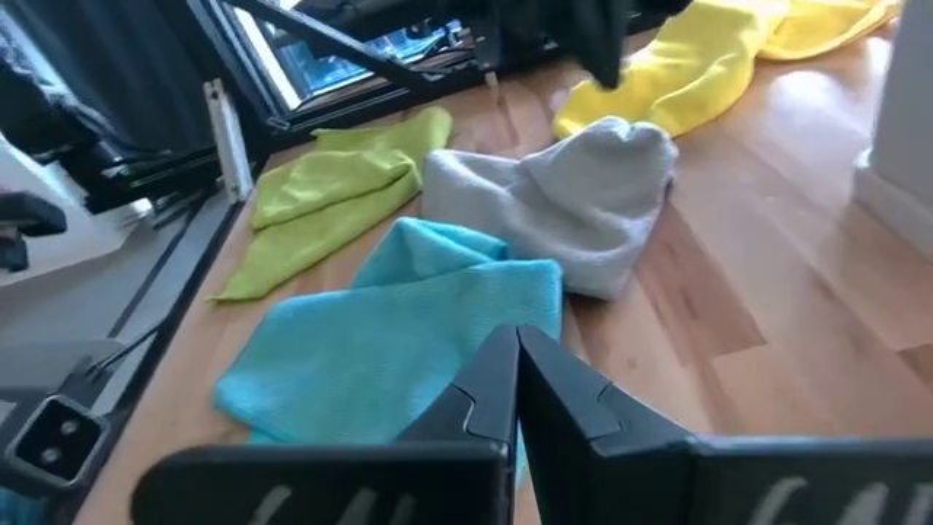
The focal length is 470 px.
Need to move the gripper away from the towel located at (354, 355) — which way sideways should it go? Right
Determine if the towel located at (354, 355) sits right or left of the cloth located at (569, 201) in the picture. Left
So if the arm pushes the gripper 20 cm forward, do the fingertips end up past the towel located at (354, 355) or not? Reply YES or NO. YES
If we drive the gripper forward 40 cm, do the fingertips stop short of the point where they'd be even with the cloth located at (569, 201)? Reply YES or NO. NO
